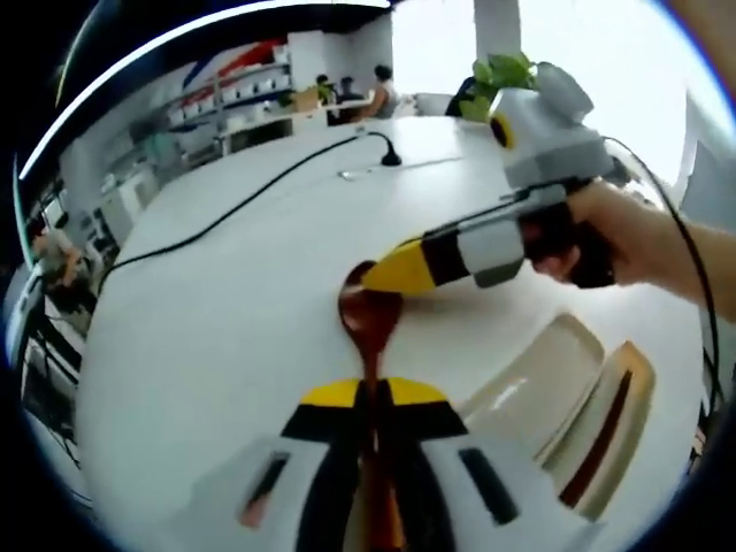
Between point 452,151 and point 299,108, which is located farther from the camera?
point 299,108

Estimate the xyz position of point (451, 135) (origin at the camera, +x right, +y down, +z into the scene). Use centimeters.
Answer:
(23.0, -41.3, 60.9)

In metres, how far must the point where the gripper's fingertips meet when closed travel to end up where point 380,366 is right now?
0.006

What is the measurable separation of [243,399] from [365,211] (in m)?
0.21

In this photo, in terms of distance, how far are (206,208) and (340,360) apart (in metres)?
0.35

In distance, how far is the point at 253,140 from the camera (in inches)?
108.21

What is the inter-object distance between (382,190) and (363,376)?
23.9 centimetres

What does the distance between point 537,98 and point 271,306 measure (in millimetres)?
220

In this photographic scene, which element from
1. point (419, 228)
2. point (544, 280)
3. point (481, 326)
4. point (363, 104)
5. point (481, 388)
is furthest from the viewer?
point (363, 104)

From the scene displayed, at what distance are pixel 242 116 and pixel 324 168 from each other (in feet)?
8.85

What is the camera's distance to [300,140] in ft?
2.05

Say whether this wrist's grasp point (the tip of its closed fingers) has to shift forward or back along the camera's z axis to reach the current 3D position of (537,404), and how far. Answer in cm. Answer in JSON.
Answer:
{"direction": "back", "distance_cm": 2.7}

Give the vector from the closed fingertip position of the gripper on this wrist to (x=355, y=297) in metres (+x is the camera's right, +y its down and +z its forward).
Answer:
(-0.010, -0.035, 0.031)

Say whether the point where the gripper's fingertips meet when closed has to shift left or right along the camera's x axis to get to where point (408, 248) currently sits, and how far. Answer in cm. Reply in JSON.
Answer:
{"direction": "right", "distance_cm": 2.1}

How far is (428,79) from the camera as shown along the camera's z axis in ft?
8.48

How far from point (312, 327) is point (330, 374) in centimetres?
3.6

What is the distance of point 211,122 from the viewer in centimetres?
291.6

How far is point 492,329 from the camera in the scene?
139 mm

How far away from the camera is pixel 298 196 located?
0.30 meters

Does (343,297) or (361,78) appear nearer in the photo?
(343,297)

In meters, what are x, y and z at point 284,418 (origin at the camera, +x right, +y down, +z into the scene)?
(-0.048, 0.076, 0.104)

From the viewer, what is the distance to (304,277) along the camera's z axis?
0.600ft

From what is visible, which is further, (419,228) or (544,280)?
(419,228)

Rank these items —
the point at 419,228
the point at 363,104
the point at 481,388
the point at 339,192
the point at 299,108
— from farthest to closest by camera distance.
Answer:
the point at 363,104 > the point at 299,108 > the point at 339,192 > the point at 419,228 > the point at 481,388

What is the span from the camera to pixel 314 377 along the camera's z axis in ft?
0.40

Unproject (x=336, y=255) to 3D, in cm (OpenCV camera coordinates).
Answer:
(-3.2, -1.5, 20.1)

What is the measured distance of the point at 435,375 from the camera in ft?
0.40
